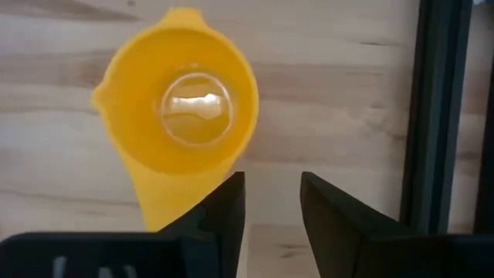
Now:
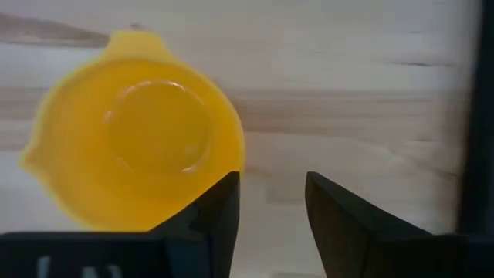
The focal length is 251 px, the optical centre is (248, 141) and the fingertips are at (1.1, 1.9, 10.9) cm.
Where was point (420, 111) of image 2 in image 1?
[374, 83]
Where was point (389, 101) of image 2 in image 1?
[350, 74]
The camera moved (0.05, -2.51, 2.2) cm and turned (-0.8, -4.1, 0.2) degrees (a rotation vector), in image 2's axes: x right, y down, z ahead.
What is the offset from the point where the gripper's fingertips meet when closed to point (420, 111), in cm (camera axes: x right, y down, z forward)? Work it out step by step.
Same point in image 1: (374, 83)
Lens distortion: small
Without the rotation = (374, 83) rotated by (0.8, 4.1, -0.2) degrees = (398, 76)
Shift in y = 76 - 111 = -35 px
Pixels from centre = 76 - 141 = -65 px
Depth = (focal length · move down - pixels from centre · move ahead) / shift = (251 · (-2.51) - (-65) · 2.2) / (-35) = (-630.01 - (-143)) / (-35) = -487.01 / (-35) = 13.9 cm
Right of the camera = (x - centre x) · depth / focal length = (420 - 248) · 13.9 / 251 = 9.5 cm
Down from the camera = (y - centre y) · depth / focal length = (111 - 141) · 13.9 / 251 = -1.7 cm
Offset = (right, down, depth) - fingertips = (9.5, -1.7, 13.9) - (1.1, 1.9, 10.9) = (8.4, -3.6, 3.0) cm
Between the fingers? no
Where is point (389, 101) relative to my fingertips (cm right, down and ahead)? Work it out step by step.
Same point in image 1: (350, 74)
Lens distortion: small
Without the rotation = (350, 74) rotated by (0.8, 4.1, -0.2) degrees = (372, 68)
Shift in y = 68 - 101 = -33 px
Pixels from centre = 68 - 141 = -73 px
Depth = (focal length · move down - pixels from centre · move ahead) / shift = (251 · (-2.51) - (-73) · 2.2) / (-33) = (-630.01 - (-160.6)) / (-33) = -469.41 / (-33) = 14.2 cm
Right of the camera = (x - centre x) · depth / focal length = (389 - 248) · 14.2 / 251 = 8.0 cm
Down from the camera = (y - centre y) · depth / focal length = (101 - 141) · 14.2 / 251 = -2.3 cm
Offset = (right, down, depth) - fingertips = (8.0, -2.3, 14.2) - (1.1, 1.9, 10.9) = (6.9, -4.2, 3.3) cm
Between the fingers? no
